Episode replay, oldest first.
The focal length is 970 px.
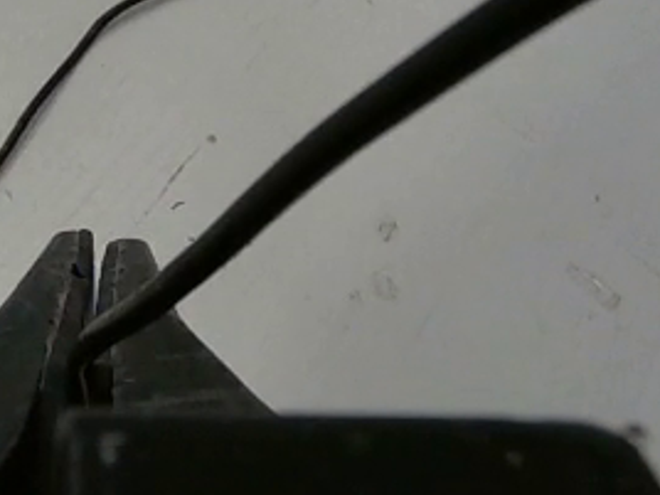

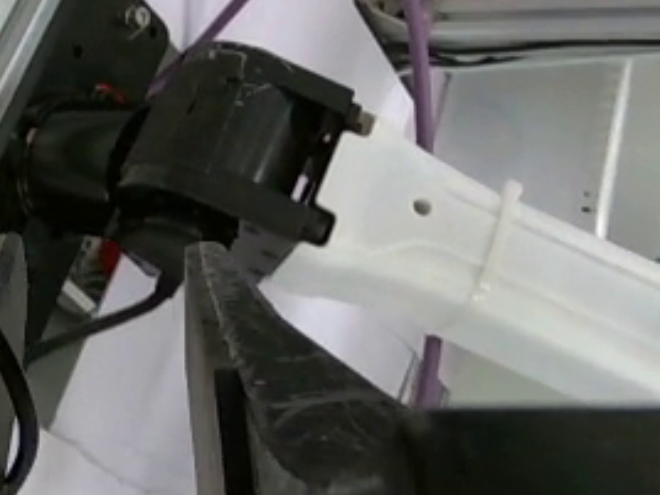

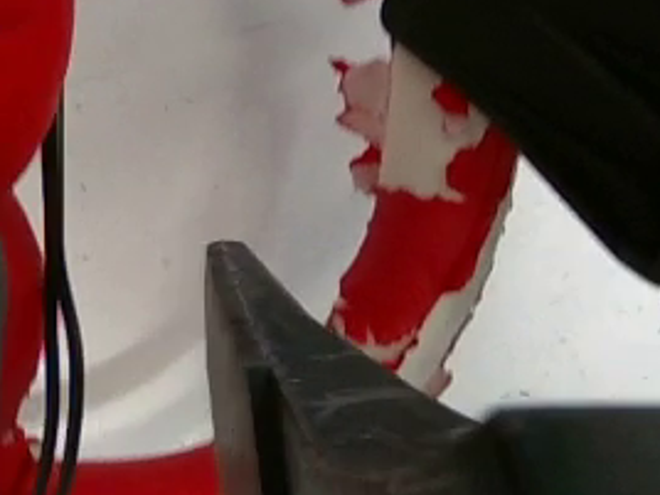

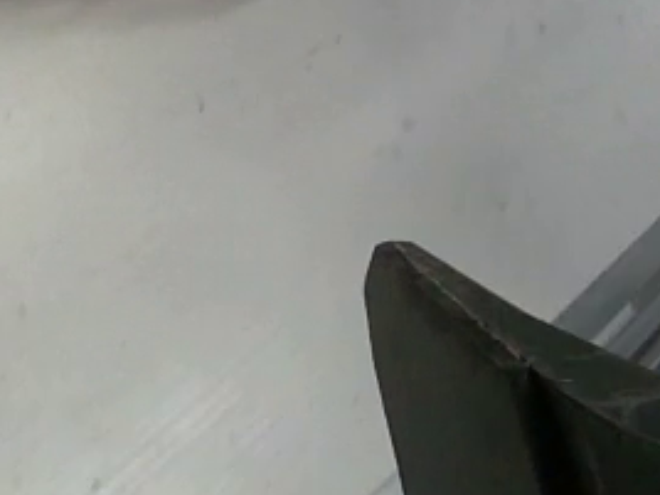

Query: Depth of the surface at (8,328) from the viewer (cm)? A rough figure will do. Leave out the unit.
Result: 33
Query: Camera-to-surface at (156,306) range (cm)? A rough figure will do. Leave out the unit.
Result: 36
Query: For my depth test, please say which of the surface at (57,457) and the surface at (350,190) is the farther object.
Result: surface at (350,190)
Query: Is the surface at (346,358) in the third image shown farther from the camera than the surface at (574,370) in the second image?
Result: No.
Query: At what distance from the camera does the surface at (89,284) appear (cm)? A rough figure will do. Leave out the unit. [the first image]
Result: 12
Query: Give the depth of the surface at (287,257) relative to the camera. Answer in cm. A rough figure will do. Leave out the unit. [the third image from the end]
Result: 36
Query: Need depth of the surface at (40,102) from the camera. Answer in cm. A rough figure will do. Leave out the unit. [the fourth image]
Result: 35
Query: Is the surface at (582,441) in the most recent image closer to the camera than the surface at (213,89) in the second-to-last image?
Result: Yes.
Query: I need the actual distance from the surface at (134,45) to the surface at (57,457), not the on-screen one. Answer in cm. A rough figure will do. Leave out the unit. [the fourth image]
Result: 16
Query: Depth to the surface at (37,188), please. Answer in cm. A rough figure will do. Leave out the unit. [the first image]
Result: 22
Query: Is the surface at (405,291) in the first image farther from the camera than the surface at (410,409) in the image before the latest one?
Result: Yes.
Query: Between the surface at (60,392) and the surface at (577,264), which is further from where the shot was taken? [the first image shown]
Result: surface at (577,264)
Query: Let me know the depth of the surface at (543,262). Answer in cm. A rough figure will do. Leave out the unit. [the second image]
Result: 37
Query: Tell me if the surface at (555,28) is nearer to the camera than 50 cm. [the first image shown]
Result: Yes.
